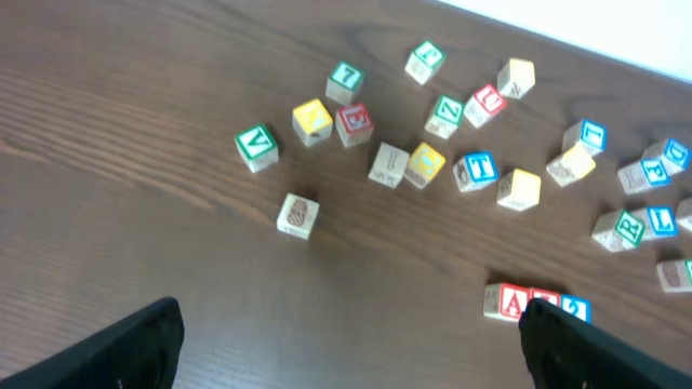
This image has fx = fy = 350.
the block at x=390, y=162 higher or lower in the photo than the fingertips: higher
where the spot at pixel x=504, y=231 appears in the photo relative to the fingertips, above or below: above
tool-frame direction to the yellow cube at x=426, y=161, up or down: down
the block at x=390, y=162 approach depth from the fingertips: 25.0cm
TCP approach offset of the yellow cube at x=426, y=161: 25.7cm
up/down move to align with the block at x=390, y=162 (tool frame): down 5.0cm
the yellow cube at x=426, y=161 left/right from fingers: right 7.7cm
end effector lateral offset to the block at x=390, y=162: right 4.1cm
